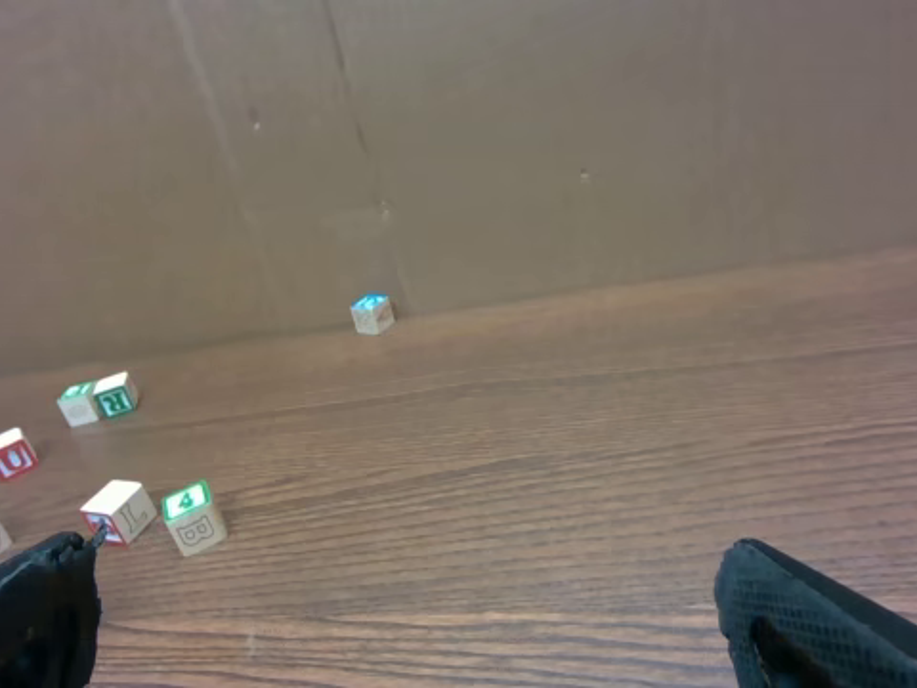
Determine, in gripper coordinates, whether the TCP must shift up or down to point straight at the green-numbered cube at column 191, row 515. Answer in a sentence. Move the gripper down.
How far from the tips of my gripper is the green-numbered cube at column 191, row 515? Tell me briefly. Approximately 0.329 m.
